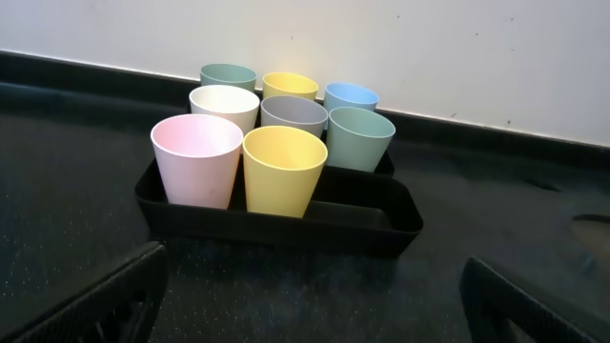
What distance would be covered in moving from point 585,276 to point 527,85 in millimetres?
303

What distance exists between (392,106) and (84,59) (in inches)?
19.04

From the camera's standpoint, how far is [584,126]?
529 mm

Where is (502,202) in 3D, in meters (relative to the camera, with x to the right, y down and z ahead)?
(0.284, 0.042, 0.425)

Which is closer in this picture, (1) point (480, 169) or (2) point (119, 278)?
(2) point (119, 278)

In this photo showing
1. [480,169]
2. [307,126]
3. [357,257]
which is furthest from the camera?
[480,169]

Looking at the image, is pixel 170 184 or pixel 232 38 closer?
pixel 170 184

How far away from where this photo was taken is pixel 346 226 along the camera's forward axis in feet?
0.89

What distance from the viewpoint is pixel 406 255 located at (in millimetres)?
310

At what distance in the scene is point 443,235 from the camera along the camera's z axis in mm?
344

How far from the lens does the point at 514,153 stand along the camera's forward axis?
539mm

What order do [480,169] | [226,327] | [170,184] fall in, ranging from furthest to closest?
1. [480,169]
2. [170,184]
3. [226,327]

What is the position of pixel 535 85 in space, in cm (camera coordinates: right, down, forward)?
(37.8, -13.9, 48.8)

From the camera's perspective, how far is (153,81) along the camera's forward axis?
0.47 metres

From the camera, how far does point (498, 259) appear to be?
0.33 metres

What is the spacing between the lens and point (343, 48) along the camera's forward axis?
453mm

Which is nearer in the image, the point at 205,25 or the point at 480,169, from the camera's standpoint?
the point at 205,25

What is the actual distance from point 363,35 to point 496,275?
1.402 feet

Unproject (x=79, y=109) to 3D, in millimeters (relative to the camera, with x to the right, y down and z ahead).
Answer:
(-319, -92, 446)

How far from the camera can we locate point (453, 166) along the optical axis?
49.0 cm

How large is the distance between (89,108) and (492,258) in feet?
1.85

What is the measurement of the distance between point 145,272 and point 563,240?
473mm

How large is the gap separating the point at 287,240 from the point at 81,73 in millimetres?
423
